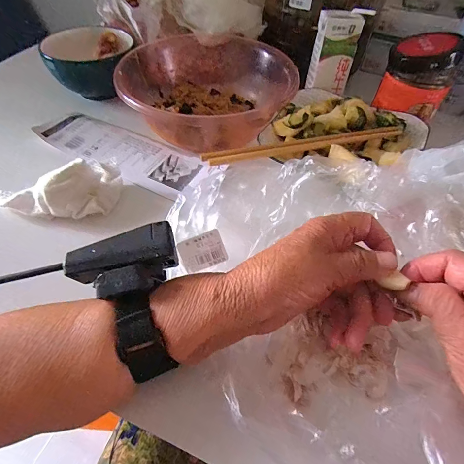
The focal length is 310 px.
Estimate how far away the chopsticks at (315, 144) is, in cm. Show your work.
Opposite edges: (204, 161), (403, 132)
Physical size ≈ 22.9 cm
Size in pixels = √((403 - 204)² + (161 - 132)²) = 201 px
Distance from the camera = focal length · physical size / size in pixels = 310 · 22.9 / 201 = 35.3 cm
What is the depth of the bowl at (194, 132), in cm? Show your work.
Opposite edges: (112, 80), (300, 80)
Physical size ≈ 25.6 cm
Size in pixels = 300 - 112 = 188 px
Distance from the camera = focal length · physical size / size in pixels = 310 · 25.6 / 188 = 42.2 cm
